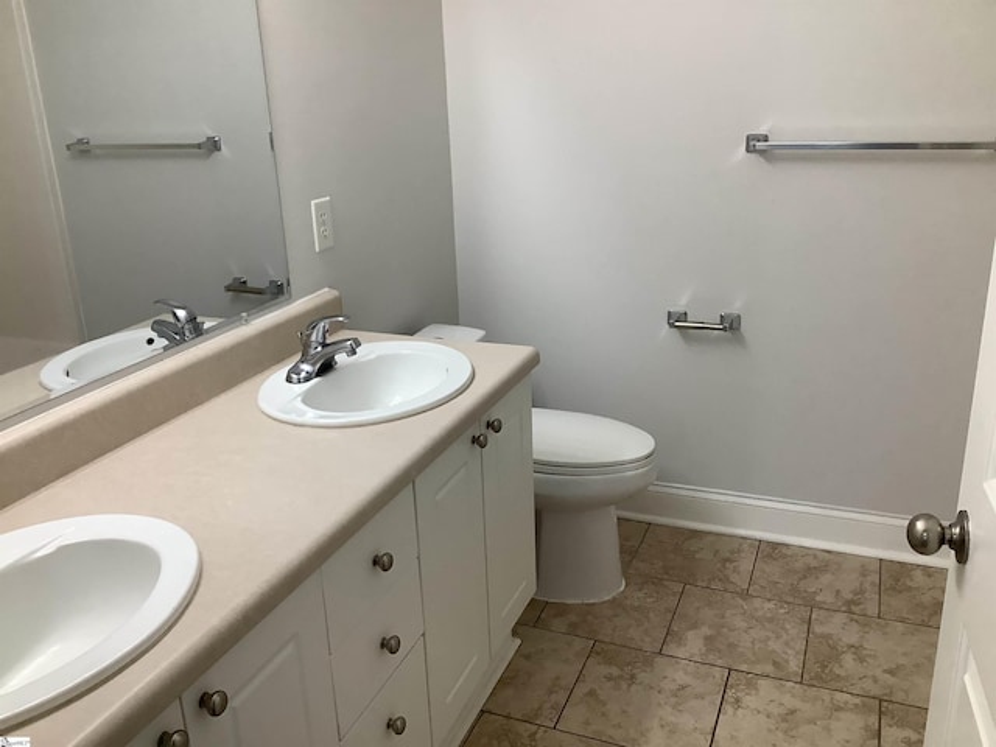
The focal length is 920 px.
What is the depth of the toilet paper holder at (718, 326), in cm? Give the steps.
Edges: (666, 320), (741, 323)
Physical size ≈ 21.1 cm
Size in pixels = √((741 - 666)² + (323 - 320)²) = 75 px
Depth = focal length × physical size / size in pixels = 920 × 21.1 / 75 = 258.8 cm
